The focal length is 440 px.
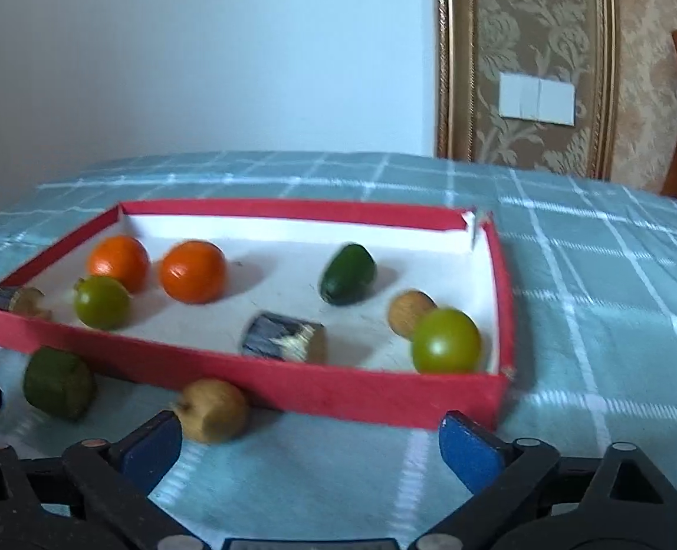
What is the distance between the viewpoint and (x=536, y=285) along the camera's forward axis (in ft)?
0.95

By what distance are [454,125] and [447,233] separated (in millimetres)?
548

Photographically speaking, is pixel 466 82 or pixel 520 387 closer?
pixel 520 387

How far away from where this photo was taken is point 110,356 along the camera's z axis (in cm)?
19.0

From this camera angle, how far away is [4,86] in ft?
2.52

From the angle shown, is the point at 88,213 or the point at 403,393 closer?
the point at 403,393

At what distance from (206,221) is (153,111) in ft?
2.12

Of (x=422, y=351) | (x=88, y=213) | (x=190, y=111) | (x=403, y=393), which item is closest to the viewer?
(x=403, y=393)

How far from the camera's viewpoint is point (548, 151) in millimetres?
812

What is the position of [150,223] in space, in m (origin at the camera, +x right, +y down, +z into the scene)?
(-0.167, -0.048, 0.367)

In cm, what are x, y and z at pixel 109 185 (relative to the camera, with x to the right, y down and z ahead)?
(-32.3, -13.4, 56.0)

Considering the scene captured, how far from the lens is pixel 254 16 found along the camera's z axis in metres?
0.77

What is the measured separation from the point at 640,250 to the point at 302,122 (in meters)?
0.70

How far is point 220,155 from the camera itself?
0.67m

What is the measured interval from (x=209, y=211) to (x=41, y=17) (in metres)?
0.86

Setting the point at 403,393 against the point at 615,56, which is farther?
the point at 615,56

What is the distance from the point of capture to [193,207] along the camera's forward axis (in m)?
0.36

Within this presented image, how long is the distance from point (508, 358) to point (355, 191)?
1.094 feet

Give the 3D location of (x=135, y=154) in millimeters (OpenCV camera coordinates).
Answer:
(-448, -279, 887)

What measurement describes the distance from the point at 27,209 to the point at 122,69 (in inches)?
18.11

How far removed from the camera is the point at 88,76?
2.610 ft

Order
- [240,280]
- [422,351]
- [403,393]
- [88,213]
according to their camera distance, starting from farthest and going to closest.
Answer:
[88,213] > [240,280] > [422,351] > [403,393]

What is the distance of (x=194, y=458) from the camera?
0.533 feet
